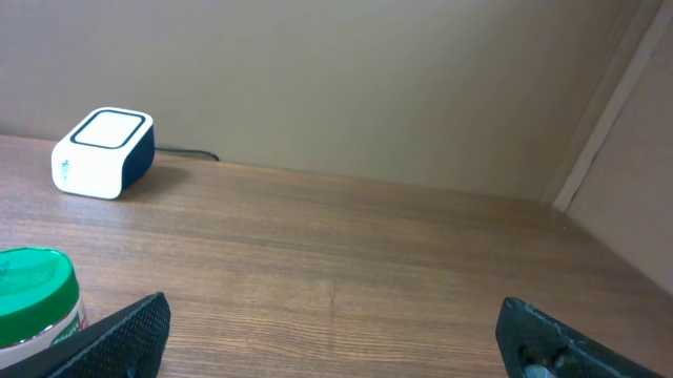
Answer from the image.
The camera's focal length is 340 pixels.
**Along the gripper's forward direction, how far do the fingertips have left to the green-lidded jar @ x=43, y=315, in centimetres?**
About 8.0 cm

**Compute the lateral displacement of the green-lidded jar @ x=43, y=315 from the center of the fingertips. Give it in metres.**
0.175 m to the left

